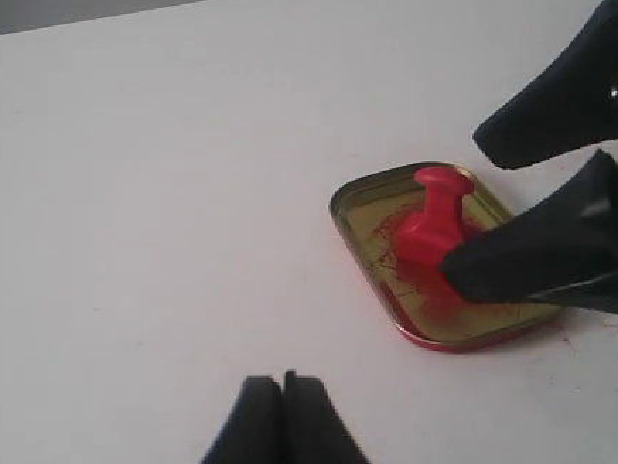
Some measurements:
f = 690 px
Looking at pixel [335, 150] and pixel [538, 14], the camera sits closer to pixel [335, 150].
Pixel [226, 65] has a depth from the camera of 24.6 in.
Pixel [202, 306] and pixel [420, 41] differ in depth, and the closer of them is pixel [202, 306].
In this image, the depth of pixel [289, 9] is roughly 28.1 in.
